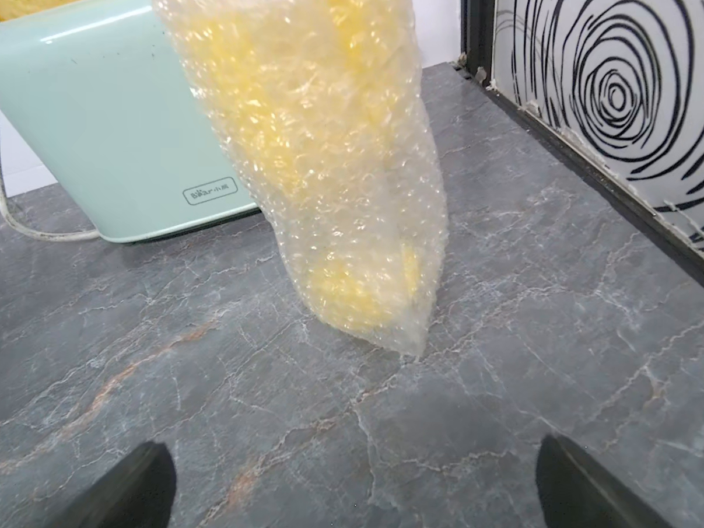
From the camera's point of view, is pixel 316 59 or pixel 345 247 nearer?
pixel 316 59

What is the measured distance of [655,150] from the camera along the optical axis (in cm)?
28.3

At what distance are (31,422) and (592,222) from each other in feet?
1.210

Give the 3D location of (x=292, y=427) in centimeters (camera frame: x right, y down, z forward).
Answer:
(-3.1, 7.8, 20.8)

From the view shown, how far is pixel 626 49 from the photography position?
283 millimetres

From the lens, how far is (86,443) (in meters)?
0.225

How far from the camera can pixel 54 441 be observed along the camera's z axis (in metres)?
0.229

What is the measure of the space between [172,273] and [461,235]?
0.718 feet

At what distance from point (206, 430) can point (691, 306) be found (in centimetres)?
26.5

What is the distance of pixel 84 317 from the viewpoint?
11.50 inches

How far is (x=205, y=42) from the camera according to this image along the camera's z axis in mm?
131

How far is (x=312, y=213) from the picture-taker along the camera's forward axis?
0.574 ft

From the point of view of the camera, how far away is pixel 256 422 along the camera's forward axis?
0.213m

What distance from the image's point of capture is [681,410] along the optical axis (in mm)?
178

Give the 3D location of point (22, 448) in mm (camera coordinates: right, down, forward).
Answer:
(-187, 97, 230)

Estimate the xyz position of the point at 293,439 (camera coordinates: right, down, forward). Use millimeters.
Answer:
(-30, 81, 204)

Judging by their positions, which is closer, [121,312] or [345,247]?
[345,247]

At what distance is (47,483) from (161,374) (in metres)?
0.070

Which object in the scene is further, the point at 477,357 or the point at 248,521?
the point at 477,357

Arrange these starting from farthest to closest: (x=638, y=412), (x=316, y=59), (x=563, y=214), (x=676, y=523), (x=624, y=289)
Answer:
(x=563, y=214), (x=624, y=289), (x=638, y=412), (x=676, y=523), (x=316, y=59)

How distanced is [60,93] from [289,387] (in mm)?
215

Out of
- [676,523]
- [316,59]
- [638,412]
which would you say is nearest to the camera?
[316,59]

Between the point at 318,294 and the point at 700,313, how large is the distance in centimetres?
20.0
